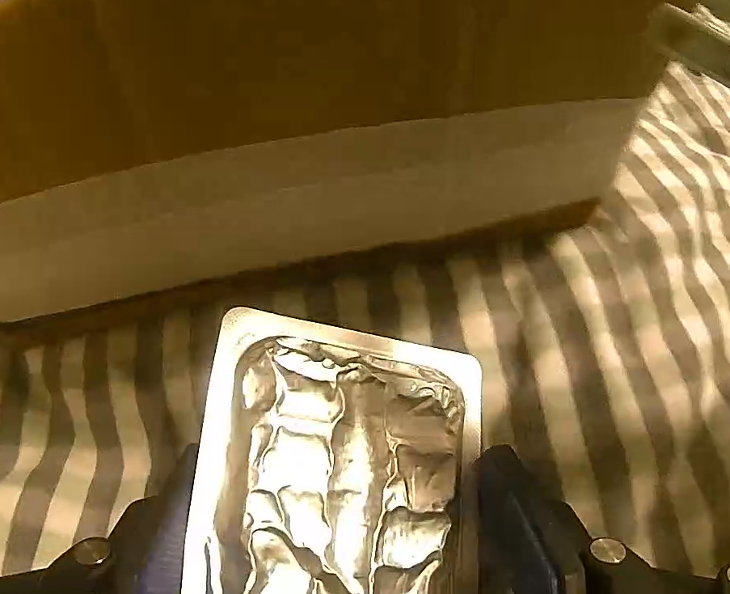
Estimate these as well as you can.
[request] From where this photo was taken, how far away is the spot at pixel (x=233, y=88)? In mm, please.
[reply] 82 mm.
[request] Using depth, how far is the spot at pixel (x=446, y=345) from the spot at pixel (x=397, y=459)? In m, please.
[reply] 0.041 m.
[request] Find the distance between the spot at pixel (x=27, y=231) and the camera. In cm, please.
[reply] 9.6 cm.
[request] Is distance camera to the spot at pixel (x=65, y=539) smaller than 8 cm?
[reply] No.
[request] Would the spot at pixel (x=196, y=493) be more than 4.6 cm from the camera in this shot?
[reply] Yes.
